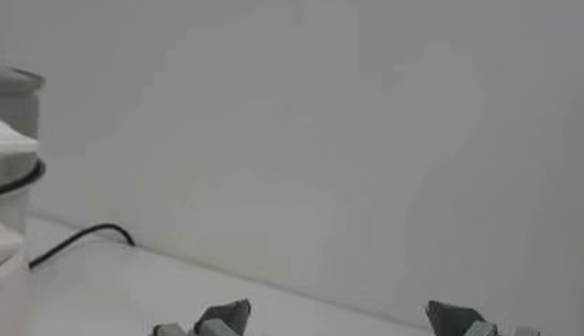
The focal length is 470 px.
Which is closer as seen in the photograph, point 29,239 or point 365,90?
point 365,90

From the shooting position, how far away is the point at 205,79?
592mm

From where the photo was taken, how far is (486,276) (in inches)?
19.16

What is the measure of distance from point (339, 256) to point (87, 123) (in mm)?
393

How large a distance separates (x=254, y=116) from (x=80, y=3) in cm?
29.3

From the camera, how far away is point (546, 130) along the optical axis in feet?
1.486

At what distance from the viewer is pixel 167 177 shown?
62.1 cm

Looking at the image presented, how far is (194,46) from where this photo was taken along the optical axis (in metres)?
0.594

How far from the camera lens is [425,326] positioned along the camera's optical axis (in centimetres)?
51.5

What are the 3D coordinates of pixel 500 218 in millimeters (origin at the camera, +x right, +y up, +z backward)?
(220, -53, -476)

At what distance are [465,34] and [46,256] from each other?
0.525 m

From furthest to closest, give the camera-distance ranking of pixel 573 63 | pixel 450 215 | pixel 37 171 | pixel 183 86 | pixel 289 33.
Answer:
pixel 183 86, pixel 289 33, pixel 450 215, pixel 573 63, pixel 37 171

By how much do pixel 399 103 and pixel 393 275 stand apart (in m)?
0.194

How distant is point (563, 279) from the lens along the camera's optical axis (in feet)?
1.511

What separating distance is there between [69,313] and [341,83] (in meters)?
0.366

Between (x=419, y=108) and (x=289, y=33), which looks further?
(x=289, y=33)

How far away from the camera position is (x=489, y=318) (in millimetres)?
490

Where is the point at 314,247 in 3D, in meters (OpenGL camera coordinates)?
(0.027, -0.095, -0.554)

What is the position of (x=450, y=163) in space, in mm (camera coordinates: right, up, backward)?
(169, 5, -489)

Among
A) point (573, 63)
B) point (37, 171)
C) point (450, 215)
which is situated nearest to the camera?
point (37, 171)

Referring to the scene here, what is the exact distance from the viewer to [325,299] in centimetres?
55.4

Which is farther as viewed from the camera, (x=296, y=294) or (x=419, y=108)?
(x=296, y=294)

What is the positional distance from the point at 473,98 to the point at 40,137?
1.943ft
